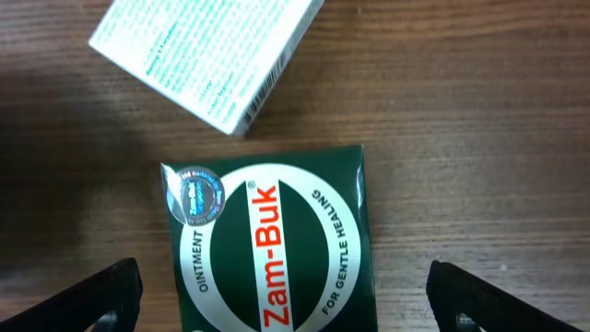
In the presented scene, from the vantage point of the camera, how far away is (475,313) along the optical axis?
0.074 metres

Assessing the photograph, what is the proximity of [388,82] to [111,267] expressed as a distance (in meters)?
0.112

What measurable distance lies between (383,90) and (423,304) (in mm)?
88

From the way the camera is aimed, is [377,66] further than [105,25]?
Yes

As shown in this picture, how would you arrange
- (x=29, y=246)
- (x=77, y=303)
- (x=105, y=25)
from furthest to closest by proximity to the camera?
1. (x=29, y=246)
2. (x=105, y=25)
3. (x=77, y=303)

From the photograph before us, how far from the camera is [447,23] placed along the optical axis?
0.117 meters

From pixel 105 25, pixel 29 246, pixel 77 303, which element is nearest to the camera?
pixel 77 303

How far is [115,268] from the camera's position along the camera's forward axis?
8.2cm

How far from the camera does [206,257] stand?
0.091 meters

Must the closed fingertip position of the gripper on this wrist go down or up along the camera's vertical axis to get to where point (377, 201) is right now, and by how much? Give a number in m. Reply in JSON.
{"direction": "up", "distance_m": 0.020}

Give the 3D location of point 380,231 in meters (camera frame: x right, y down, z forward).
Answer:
(0.035, 0.027, 0.119)

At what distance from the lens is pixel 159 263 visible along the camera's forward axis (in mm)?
116

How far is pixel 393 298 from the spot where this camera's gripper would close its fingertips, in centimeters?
5.2

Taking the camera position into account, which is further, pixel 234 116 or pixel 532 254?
pixel 532 254

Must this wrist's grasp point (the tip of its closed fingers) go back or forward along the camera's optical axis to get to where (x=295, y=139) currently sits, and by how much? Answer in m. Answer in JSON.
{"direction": "forward", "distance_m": 0.022}

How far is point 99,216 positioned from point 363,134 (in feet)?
0.352

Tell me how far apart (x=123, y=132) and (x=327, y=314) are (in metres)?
0.098

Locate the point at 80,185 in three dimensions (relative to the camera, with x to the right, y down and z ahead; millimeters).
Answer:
(-81, 8, 114)

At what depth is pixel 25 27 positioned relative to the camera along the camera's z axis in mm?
111

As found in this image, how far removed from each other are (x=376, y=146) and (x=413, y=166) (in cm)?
1.7

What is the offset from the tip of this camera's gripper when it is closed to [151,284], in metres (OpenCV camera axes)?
(-0.055, 0.012, 0.021)

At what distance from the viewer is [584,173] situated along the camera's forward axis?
0.400 ft

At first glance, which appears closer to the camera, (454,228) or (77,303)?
(77,303)

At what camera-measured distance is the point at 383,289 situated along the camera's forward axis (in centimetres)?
12.0

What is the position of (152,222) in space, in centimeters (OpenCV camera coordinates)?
(-5.4, 2.2, 11.5)

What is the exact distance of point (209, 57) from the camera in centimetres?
8.8

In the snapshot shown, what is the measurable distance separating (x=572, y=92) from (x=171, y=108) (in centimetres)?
16.0
